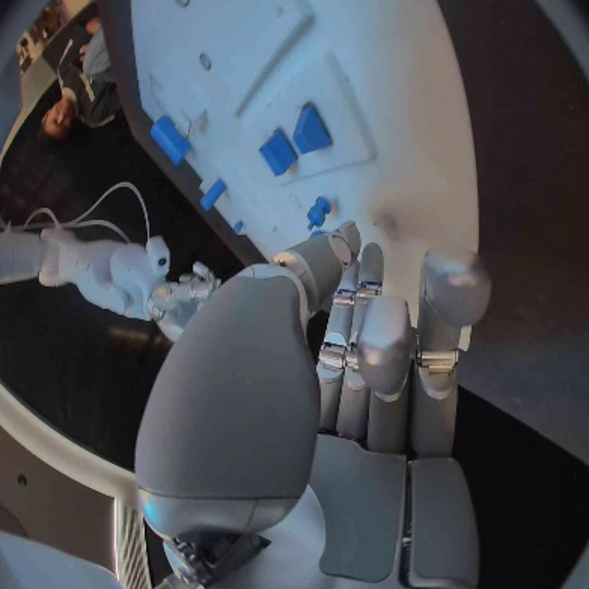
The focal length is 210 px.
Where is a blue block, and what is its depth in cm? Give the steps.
Position in the image: (277, 151)
Edges: (270, 139), (288, 167)
Size in the image = √((288 − 270)² + (167 − 139)²) = 33 px
True size ≈ 2.0 cm
Distance from the camera = focal length × true size / size in the image = 210 × 2.0 / 33 = 12.7 cm
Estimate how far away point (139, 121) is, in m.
0.320
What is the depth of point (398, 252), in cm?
15.1
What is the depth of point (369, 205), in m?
0.137
